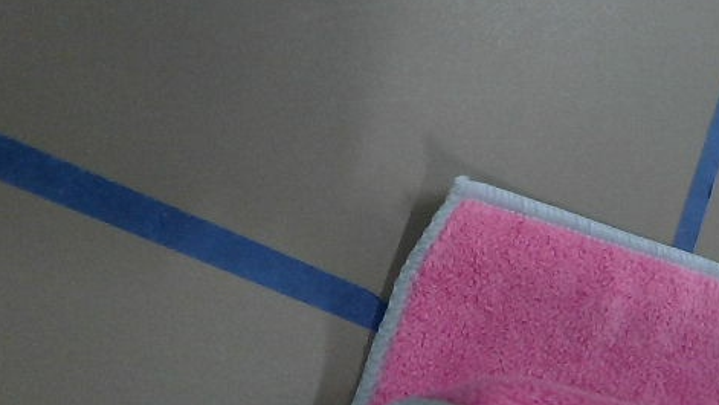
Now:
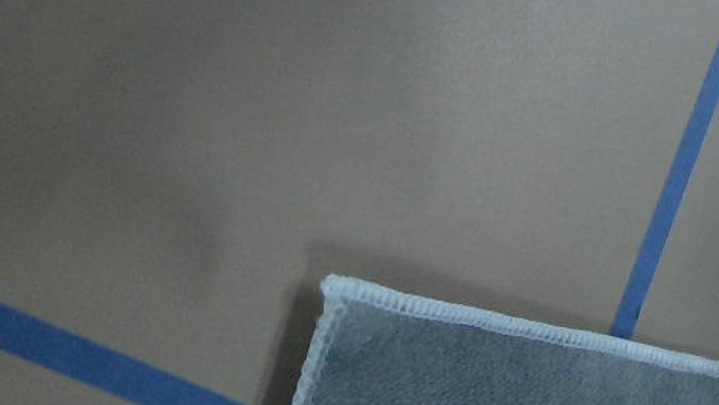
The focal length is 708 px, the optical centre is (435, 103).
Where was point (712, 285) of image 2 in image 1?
out of view
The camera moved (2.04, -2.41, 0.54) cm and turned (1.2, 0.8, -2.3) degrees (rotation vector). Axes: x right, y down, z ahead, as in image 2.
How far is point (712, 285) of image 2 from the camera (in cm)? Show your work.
In image 1: out of view, so can't triangulate
Depth ~ 27.4 cm
